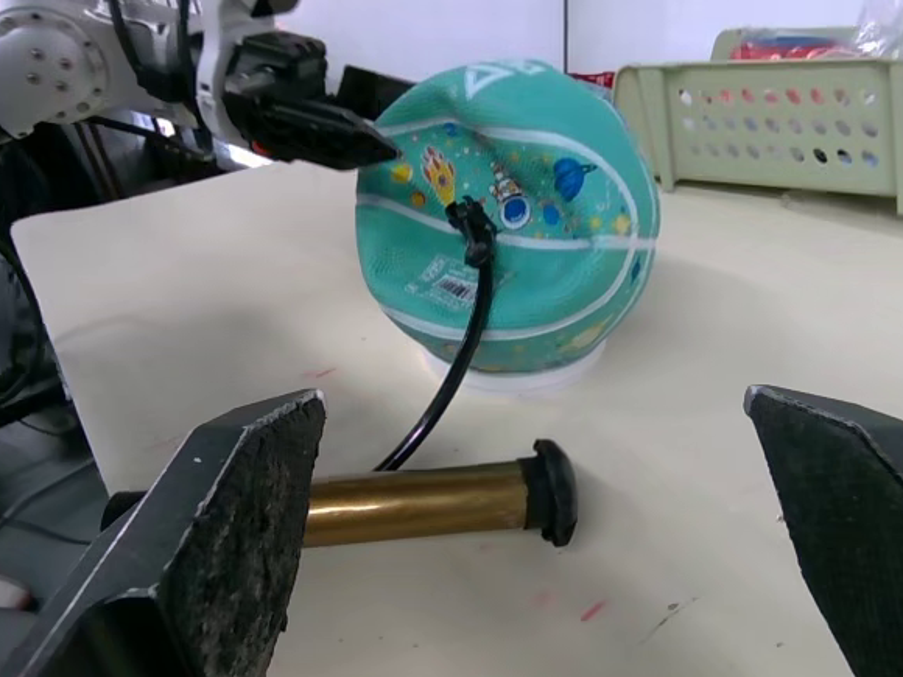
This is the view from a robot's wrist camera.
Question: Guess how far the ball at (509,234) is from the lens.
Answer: 301 millimeters

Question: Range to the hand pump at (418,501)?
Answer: 253 millimeters

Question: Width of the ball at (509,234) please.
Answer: 164 millimeters

